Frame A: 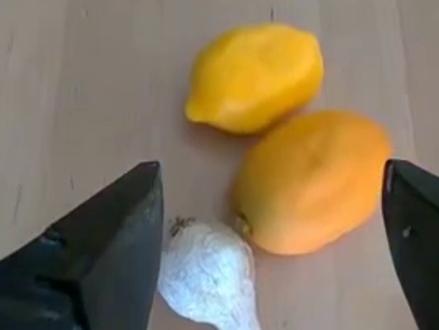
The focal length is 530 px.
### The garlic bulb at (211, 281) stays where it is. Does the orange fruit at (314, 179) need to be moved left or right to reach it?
Left.

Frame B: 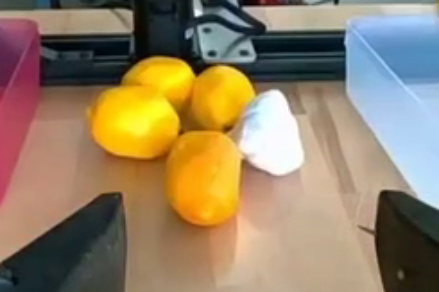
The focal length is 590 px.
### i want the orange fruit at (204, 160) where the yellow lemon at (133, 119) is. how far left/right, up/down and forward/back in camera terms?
Left 5.1 cm, up 2.7 cm, forward 5.4 cm.

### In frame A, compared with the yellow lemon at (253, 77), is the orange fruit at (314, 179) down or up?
Down.

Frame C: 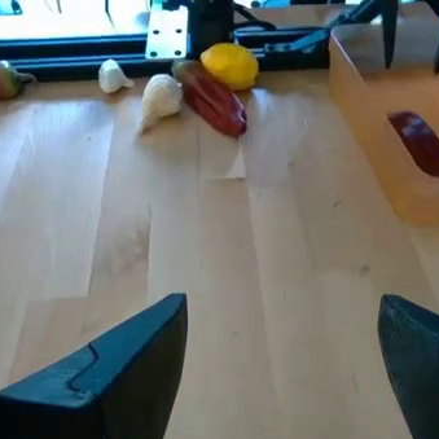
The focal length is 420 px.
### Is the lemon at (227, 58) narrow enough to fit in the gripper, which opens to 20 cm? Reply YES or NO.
YES.

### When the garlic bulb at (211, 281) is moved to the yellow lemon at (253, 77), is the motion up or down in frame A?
Up.

